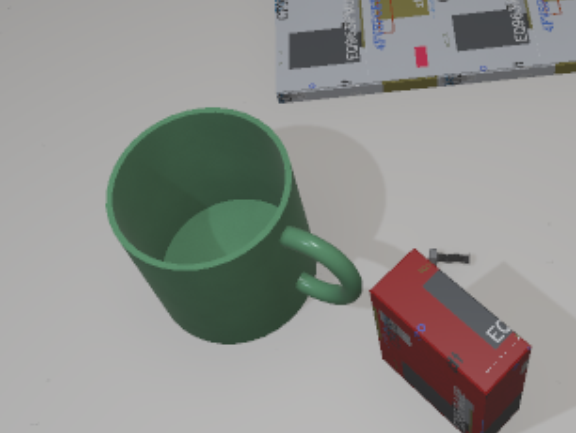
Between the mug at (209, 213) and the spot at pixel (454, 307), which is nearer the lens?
spot at pixel (454, 307)
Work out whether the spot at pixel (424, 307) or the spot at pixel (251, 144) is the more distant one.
spot at pixel (251, 144)
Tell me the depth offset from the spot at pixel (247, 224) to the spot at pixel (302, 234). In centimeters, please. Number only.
-9.3
